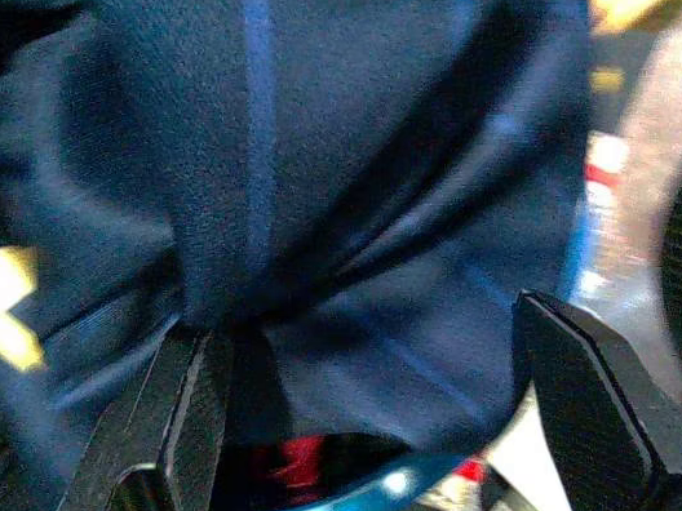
* **the spot at pixel column 270, row 92 vs the spot at pixel column 132, row 328 farther:** spot at pixel column 132, row 328
* **closest to lens, the spot at pixel column 326, row 69 or the spot at pixel column 385, row 352:** spot at pixel column 326, row 69
* **spatial distance the spot at pixel column 326, row 69 to the spot at pixel column 385, row 352 (centimeters):** 7.2
* **lens-to-spot at pixel column 314, row 29 distance (centimeters):** 7.3
* **lens-to-spot at pixel column 450, row 213 distance (centimeters):** 11.5
